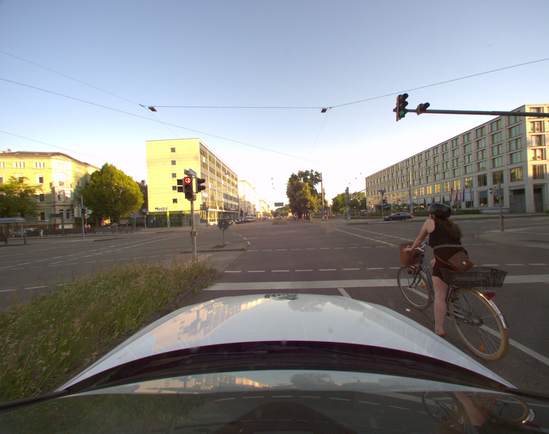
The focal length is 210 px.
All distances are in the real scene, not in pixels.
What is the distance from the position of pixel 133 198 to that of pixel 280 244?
5245 centimetres

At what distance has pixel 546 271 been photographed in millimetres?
5243

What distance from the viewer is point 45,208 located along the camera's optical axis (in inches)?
1724

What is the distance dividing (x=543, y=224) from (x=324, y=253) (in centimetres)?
2237

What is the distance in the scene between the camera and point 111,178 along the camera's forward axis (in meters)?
46.2

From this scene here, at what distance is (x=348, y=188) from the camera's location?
42929mm

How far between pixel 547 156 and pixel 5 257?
267 feet

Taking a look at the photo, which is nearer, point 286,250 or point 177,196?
point 286,250

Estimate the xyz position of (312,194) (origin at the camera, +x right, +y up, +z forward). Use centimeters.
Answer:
(1011, 632, 6062)

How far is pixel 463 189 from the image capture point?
59.6m

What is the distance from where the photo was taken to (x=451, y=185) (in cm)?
6352

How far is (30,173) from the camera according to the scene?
142 feet

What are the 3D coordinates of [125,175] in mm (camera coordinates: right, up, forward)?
(-37089, 9606, 49848)

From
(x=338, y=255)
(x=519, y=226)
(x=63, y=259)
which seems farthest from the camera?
(x=519, y=226)

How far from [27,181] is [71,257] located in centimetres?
5299

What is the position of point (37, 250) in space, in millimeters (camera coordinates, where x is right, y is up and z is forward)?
(-17471, -2509, 14895)

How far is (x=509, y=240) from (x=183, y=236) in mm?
23447

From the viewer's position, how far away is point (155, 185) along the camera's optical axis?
53669mm

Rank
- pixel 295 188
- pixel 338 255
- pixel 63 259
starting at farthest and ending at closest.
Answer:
pixel 295 188
pixel 63 259
pixel 338 255

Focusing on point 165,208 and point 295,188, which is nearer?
point 165,208

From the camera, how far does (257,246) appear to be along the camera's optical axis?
11244 mm

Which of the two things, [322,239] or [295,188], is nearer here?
[322,239]

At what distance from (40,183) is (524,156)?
4157 inches
